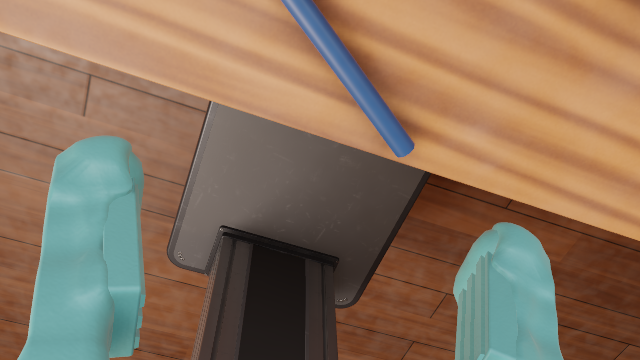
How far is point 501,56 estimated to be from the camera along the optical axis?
0.32 meters

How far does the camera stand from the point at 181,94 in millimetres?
1133

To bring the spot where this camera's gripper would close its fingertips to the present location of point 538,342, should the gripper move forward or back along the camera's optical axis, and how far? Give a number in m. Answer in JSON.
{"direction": "back", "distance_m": 0.024}

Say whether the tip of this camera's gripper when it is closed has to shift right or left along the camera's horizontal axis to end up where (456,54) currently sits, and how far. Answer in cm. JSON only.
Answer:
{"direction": "right", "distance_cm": 8.1}

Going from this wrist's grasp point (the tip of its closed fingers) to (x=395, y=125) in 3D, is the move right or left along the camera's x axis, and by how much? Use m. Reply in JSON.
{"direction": "right", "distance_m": 0.048}

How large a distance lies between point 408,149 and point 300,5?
10.9 centimetres

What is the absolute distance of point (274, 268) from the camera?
0.98 meters

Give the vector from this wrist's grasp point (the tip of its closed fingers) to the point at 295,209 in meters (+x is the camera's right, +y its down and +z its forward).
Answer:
(-0.043, 0.045, 0.871)

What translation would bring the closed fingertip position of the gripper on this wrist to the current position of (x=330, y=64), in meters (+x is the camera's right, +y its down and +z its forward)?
(0.008, -0.074, 0.183)

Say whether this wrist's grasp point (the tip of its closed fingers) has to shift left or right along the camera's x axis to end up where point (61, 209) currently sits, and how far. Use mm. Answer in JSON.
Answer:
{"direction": "left", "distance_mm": 42}

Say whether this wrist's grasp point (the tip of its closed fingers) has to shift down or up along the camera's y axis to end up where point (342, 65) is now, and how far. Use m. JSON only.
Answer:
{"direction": "up", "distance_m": 0.073}

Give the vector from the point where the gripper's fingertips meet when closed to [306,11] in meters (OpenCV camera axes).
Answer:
(-0.005, -0.098, 0.164)

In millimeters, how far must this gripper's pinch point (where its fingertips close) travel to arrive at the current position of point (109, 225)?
46

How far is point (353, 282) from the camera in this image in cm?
109.5

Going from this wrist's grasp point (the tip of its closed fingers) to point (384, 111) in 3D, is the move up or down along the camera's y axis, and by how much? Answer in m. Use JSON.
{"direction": "up", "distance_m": 0.049}

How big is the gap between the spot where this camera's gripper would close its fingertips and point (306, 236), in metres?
0.91

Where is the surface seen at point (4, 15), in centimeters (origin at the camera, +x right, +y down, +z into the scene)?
(-17.4, -9.1, 29.9)

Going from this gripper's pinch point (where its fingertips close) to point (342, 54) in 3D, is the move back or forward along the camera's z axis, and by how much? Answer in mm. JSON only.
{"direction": "forward", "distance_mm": 179}
